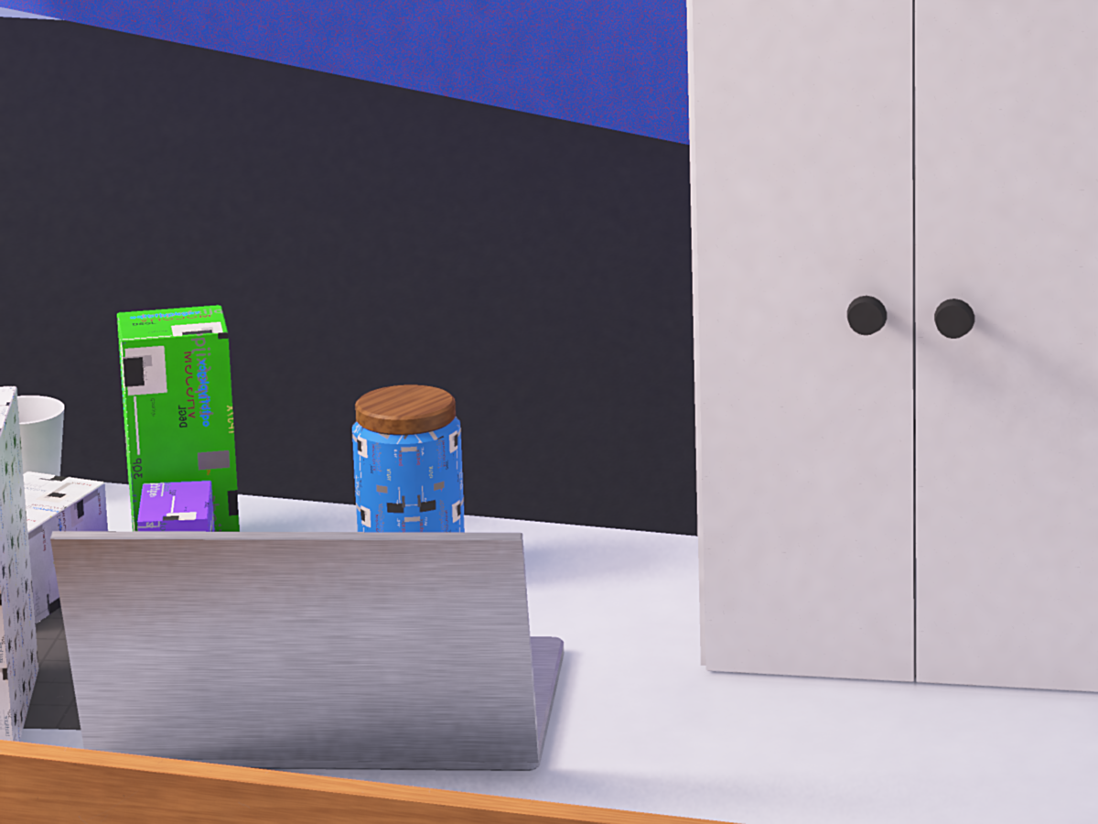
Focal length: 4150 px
distance camera the box at 179,405
[meters]
3.15 m.

Find which of the spot at 69,81 and the spot at 1047,468 lies farther from the camera.
The spot at 69,81.

Which is nearer in depth, the spot at 60,154 or the jar at 408,461?
The jar at 408,461.

Please give distance of the box at 179,405 from the jar at 408,461. [meters]
0.20 m.

How long would a straight line from the laptop at 307,648 to the spot at 719,88 be, in meters?
0.47 m.

How much distance separates the camera from the laptop at 307,648, in meters?
2.77 m.

Depth reading at the spot at 516,591, in meters?
2.73 m.

